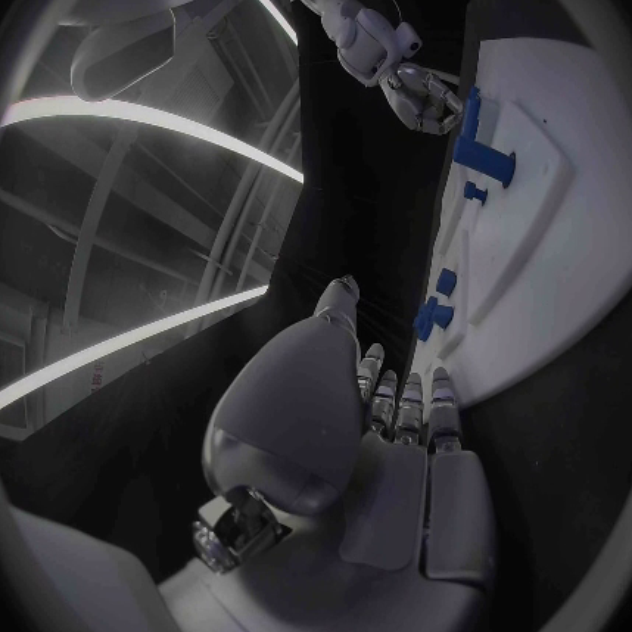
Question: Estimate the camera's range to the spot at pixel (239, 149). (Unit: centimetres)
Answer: roughly 144.2 centimetres

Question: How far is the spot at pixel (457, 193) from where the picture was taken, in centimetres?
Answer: roughly 17.7 centimetres

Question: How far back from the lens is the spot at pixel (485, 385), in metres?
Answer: roughly 0.072 metres

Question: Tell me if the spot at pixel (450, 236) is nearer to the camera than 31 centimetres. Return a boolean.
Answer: true

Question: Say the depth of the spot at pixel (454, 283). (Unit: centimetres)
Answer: roughly 14.4 centimetres

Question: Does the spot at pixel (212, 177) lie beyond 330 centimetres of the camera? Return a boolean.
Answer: false

